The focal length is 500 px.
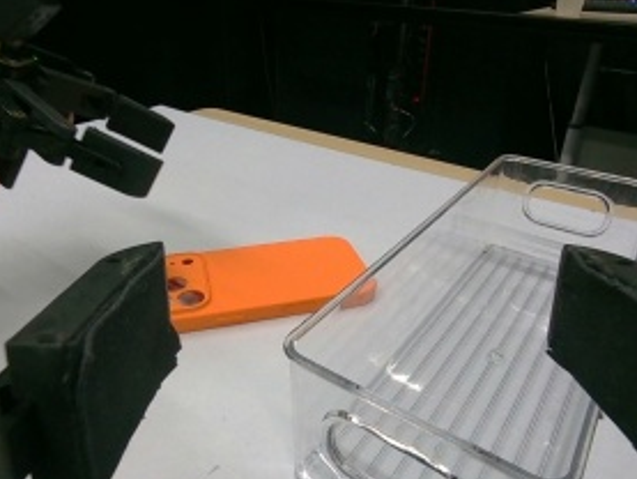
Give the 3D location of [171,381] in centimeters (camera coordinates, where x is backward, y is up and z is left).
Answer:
(-26.0, -7.4, 7.7)

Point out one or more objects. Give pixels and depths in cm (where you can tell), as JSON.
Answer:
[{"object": "clear plastic bin", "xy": [472, 332]}, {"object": "orange phone case", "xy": [263, 279], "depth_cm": 32.4}]

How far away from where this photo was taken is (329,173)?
20.42 inches

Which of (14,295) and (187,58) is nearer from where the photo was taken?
(14,295)

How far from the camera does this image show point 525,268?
359mm

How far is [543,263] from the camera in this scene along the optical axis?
1.196ft

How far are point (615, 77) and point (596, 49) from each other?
0.213m

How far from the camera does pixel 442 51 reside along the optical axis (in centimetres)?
196.9

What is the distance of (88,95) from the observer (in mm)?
310

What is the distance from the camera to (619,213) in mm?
323

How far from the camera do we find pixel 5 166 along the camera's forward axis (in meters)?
0.259

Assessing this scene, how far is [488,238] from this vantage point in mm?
382

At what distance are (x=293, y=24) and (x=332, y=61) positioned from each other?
189 mm

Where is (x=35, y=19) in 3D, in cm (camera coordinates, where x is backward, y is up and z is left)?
(-24.7, 11.0, 14.1)

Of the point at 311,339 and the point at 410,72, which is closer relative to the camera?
the point at 311,339

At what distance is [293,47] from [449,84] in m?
0.636

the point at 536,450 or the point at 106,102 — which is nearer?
the point at 536,450

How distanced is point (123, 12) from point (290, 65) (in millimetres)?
755
